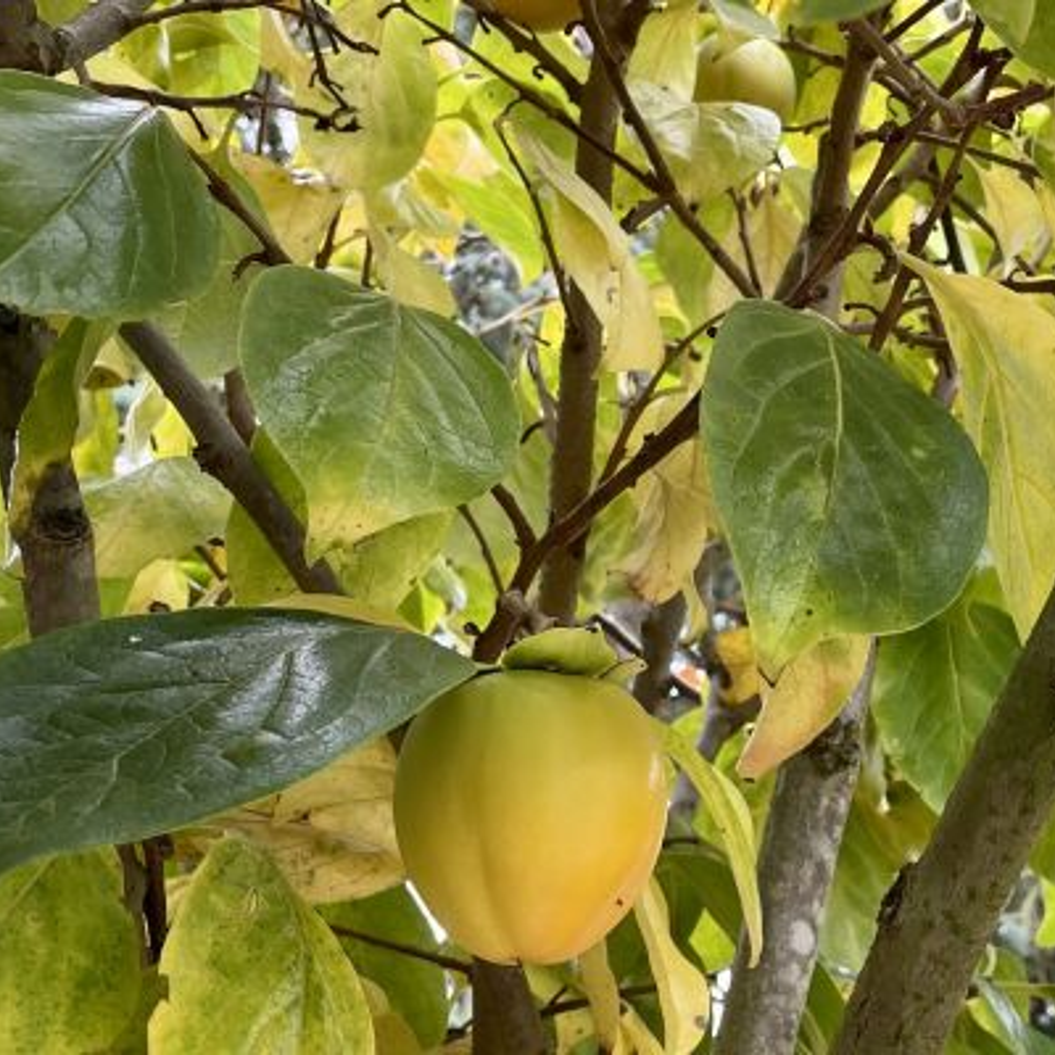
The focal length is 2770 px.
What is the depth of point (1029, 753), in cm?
65.6
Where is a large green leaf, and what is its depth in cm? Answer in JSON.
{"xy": [133, 737], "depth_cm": 59.5}
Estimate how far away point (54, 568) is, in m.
0.735
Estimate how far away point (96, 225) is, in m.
0.653
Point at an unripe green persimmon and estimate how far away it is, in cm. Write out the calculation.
Location: (531, 811)
Edge pixels: (505, 961), (557, 673)
Size in pixels = √((557 − 505)² + (961 − 673)²) = 293 px
Real size ≈ 7.2 cm
Distance = focal length × real size ÷ size in pixels = 2770 × 7.2 ÷ 293 = 68.1 cm
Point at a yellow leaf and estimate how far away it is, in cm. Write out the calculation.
Location: (1022, 428)
Edge pixels: (993, 280), (1035, 621)
Size in pixels = √((1035 − 993)² + (621 − 280)²) = 344 px
Real size ≈ 9.3 cm
Distance = focal length × real size ÷ size in pixels = 2770 × 9.3 ÷ 344 = 74.9 cm
